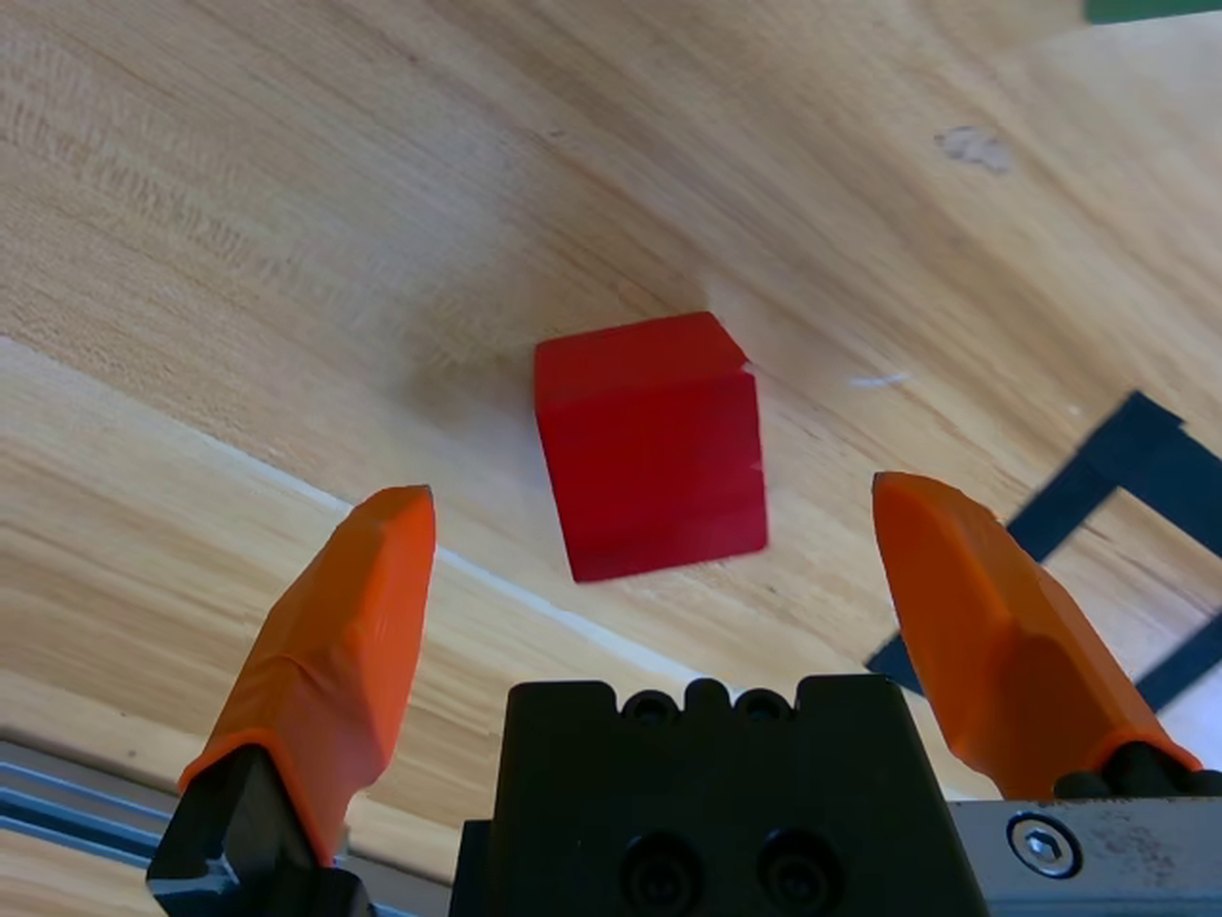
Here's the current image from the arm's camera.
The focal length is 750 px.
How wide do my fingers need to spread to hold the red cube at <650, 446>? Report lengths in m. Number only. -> 0.039
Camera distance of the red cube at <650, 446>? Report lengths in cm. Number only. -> 13.7
